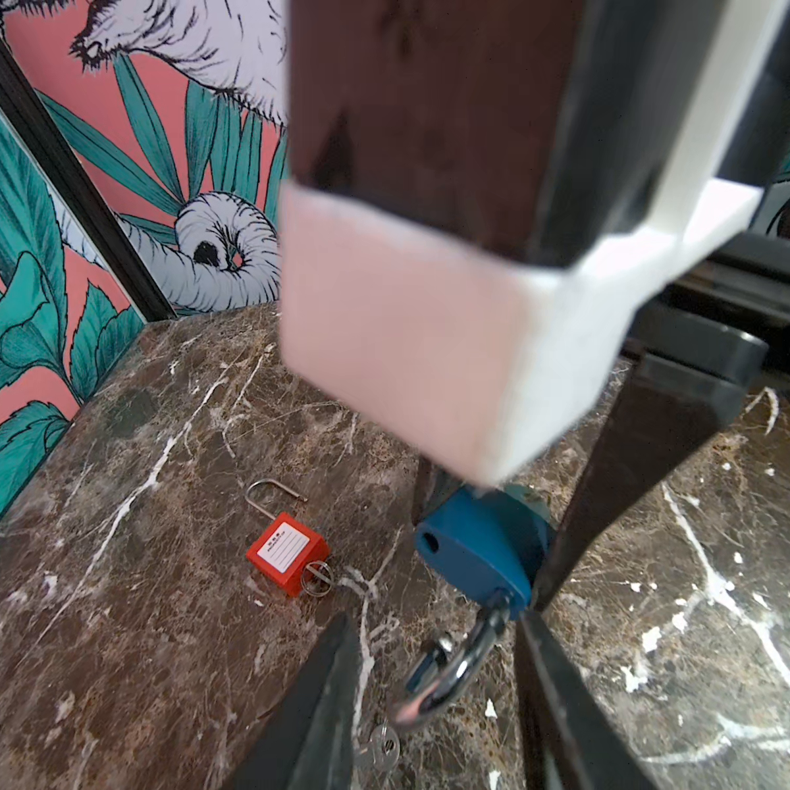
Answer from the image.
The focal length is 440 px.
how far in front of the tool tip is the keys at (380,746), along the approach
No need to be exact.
0.07m

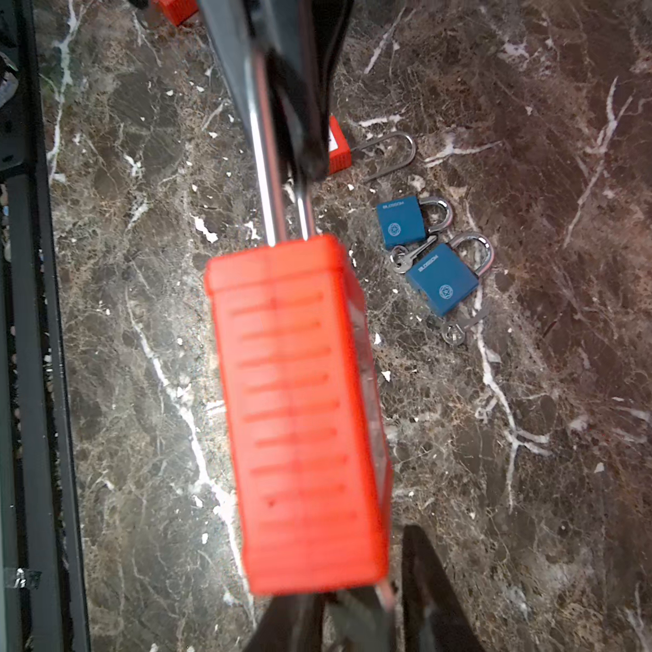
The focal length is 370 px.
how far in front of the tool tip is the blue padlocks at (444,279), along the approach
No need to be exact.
0.21m

